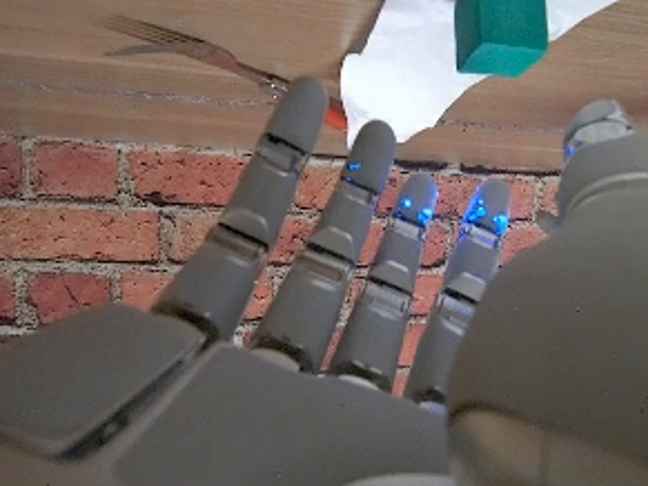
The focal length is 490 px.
Is it more than 22 inches from the camera to the fork tines at x=201, y=47? Write 1 for yes and 0 for no.
0
Is it more than 4 inches from the camera to the cube at x=502, y=23? Write 1 for yes and 0 for no.
1
Is it more than 35 inches from the camera to the spot at pixel x=159, y=248? Write 1 for yes and 0 for no.
0
Is it more than 20 inches from the camera to the spot at pixel x=123, y=159? Write 1 for yes and 0 for no.
1
Is it more than 5 inches from the camera to the spot at pixel x=310, y=61? Write 1 for yes and 0 for no.
1
Is it more than 20 inches from the camera to the spot at pixel x=279, y=74? Write 1 for yes and 0 for no.
0
Along the viewing direction, how far away is the spot at pixel x=188, y=67 in inches? Reply in plain English.
12.3 inches from the camera.
Depth of the spot at pixel x=526, y=190 from the viewer in inches? Reply in plain English.
It's about 29.2 inches away.
